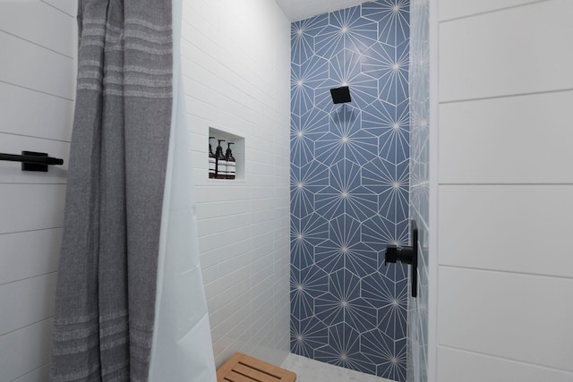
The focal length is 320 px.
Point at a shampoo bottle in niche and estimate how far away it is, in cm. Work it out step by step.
Position in the image: (211, 160)
Edge pixels: (210, 137), (212, 178)
Size in the image = √((212 − 210)² + (178 − 137)²) = 41 px
Real size ≈ 20.4 cm
Depth = focal length × real size / size in the image = 320 × 20.4 / 41 = 159.2 cm
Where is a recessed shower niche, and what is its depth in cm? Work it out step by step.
Position in the image: (226, 156)
Edge pixels: (221, 130), (230, 181)
Size in the image = √((230 − 221)² + (181 − 130)²) = 52 px
Real size ≈ 27.3 cm
Depth = focal length × real size / size in the image = 320 × 27.3 / 52 = 168.0 cm
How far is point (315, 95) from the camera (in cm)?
225.1
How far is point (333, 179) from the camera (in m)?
2.206
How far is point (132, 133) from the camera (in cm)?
89.5
